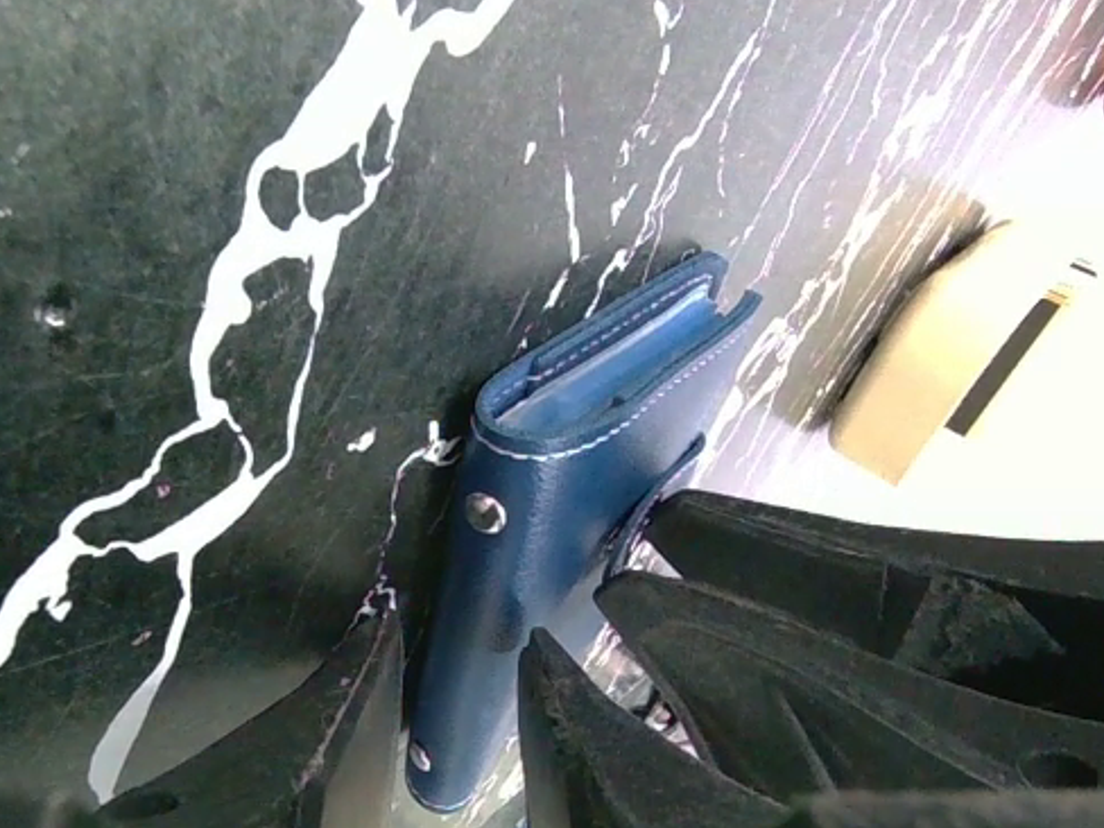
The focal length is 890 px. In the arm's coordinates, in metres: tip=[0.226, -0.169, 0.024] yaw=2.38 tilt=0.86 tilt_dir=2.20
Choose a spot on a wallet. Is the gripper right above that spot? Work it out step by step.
Wallet: pixel (589, 426)
Where the gripper would land: (454, 634)
Gap right in the image ≈ 0.025 m
Gap up in the image ≈ 0.036 m
Image right, in the arm's axes = (cos(yaw), sin(yaw)) = (cos(2.38), sin(2.38)) = (-0.724, 0.690)
Image up, in the arm's axes = (-sin(yaw), cos(yaw)) = (-0.690, -0.724)
Move = gap right × image right + gap up × image up = 0.025 × (-0.724, 0.690) + 0.036 × (-0.690, -0.724) = (-0.043, -0.009) m
New position = tip + move = (0.226, -0.169) + (-0.043, -0.009) = (0.183, -0.178) m
Length of the move = √((-0.043)² + (-0.009)²) = 0.044 m
Lined up (within 0.02 m)? 0.044 ≥ 0.02, so no
